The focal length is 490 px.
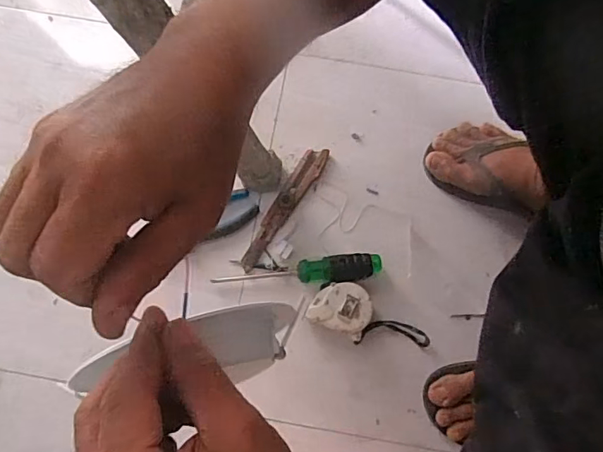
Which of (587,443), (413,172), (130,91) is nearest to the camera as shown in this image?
(130,91)

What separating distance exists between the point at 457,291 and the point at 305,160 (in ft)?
0.868

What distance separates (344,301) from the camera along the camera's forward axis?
1.988ft

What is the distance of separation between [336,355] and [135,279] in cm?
46.8

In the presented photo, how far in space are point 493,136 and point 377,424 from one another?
401 millimetres

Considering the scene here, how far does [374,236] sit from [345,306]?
108 mm

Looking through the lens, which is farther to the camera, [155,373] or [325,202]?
[325,202]

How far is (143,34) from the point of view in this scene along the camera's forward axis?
387mm

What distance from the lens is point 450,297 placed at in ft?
2.100

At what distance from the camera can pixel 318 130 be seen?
26.91 inches

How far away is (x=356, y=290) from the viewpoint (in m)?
0.609

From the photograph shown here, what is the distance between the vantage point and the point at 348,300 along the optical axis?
60.6 cm

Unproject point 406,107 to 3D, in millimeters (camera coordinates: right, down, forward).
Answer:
(150, -169, 705)

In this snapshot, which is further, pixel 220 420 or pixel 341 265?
pixel 341 265

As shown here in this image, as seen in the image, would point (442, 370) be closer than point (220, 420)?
No

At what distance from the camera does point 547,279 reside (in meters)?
0.397

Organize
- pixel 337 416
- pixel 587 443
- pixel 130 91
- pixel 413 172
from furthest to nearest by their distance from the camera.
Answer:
pixel 413 172, pixel 337 416, pixel 587 443, pixel 130 91

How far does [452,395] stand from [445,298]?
0.121 metres

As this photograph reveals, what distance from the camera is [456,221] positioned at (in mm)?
662

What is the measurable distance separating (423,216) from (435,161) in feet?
0.242

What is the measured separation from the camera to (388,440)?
0.606 m

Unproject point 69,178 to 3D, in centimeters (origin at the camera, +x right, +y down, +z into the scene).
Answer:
(-8.2, -1.7, 17.5)

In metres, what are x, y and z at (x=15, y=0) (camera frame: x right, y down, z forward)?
(-0.431, -0.339, 0.744)
